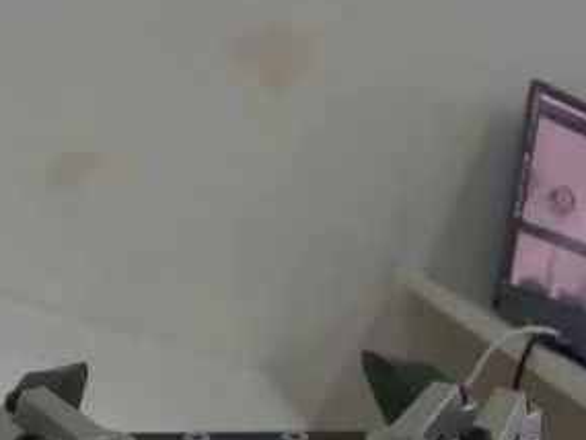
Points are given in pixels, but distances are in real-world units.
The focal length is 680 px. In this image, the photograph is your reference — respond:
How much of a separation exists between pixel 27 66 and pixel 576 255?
23.93 inches

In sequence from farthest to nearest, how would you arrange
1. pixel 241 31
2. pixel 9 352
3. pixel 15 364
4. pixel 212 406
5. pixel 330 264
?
pixel 330 264 > pixel 241 31 > pixel 212 406 > pixel 9 352 > pixel 15 364

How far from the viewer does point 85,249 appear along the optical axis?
66.5 centimetres

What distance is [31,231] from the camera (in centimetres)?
64.3

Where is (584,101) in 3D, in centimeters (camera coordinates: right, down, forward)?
(33.3, -13.7, 83.4)

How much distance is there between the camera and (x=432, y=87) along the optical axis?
761 millimetres

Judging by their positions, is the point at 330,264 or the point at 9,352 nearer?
the point at 9,352

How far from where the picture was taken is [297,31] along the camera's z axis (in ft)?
2.282

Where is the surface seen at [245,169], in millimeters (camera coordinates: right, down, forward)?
(-51, -53, 707)

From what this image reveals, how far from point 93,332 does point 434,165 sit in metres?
0.413

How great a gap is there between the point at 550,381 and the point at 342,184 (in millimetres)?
287

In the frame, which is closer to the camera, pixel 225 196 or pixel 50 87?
pixel 50 87

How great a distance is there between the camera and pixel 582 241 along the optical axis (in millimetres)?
789

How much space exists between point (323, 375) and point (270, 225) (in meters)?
0.193

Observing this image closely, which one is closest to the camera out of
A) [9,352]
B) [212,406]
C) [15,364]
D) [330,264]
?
[15,364]

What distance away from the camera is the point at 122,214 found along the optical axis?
26.44 inches

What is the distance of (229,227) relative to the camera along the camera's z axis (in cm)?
71.4

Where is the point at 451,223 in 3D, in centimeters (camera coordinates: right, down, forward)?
(17.7, 0.3, 80.6)

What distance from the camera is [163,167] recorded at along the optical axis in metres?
0.676

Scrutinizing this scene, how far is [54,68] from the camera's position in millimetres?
620

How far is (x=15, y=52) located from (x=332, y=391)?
1.663ft

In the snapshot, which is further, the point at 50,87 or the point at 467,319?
the point at 467,319

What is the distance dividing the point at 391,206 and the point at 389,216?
0.012 m
